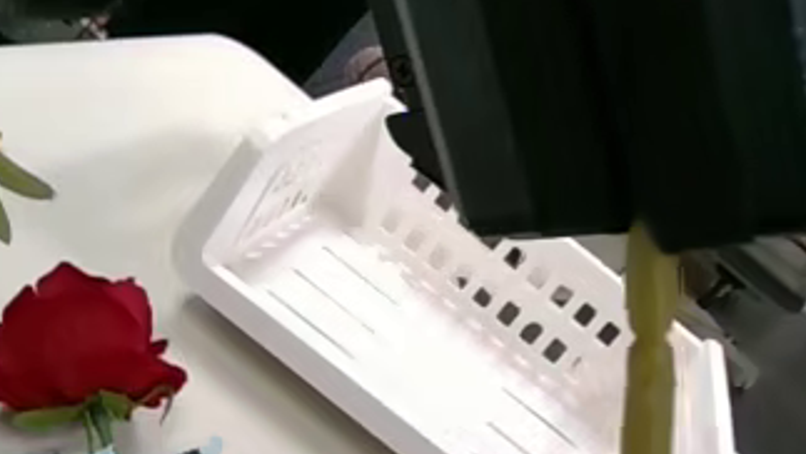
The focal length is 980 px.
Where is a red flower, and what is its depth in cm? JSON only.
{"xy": [63, 340], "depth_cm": 44.1}
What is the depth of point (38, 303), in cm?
44.4
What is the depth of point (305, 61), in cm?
179.4
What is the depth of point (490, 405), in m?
0.740
